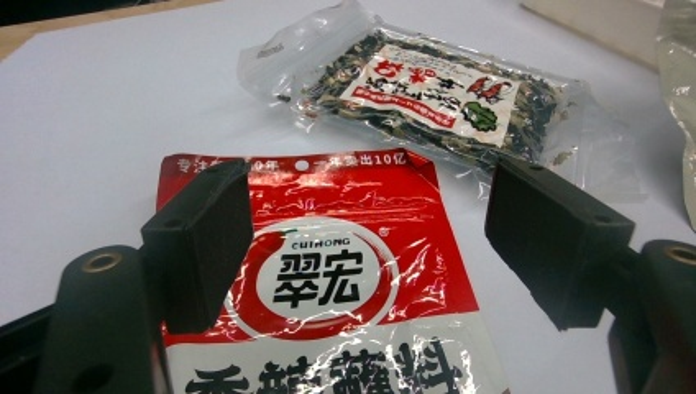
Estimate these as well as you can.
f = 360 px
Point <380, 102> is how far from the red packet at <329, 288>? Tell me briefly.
I'd say 14.3 cm.
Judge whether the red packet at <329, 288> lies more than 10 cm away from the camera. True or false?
True.
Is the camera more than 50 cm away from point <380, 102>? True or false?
False.
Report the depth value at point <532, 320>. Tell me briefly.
Somewhere near 17.3 cm.
